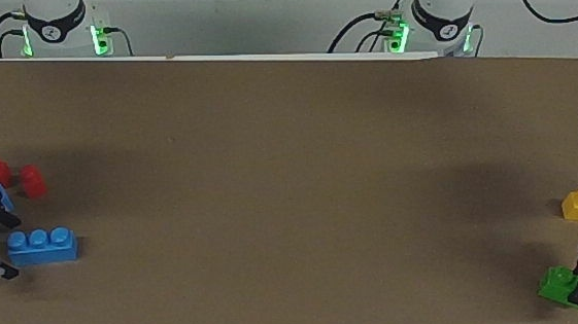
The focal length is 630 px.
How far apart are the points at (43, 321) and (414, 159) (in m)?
0.661
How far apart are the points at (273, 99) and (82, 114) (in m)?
0.351
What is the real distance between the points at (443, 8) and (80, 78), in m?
0.735
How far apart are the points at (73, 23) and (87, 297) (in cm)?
62.6
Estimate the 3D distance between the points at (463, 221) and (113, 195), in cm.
57.6
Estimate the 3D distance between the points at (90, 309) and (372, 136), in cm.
56.5
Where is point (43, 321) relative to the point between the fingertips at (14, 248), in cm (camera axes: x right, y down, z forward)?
5.8, 10.2, -4.2
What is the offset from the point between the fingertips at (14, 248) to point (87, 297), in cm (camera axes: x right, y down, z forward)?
11.4, 7.2, -1.7
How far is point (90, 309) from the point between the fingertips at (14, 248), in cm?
15.3
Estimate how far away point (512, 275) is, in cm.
97.1
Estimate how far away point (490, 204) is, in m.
1.047
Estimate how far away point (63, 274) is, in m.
0.966
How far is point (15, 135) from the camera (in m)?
1.121
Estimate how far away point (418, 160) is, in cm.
110.4
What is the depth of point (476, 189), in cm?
106.6
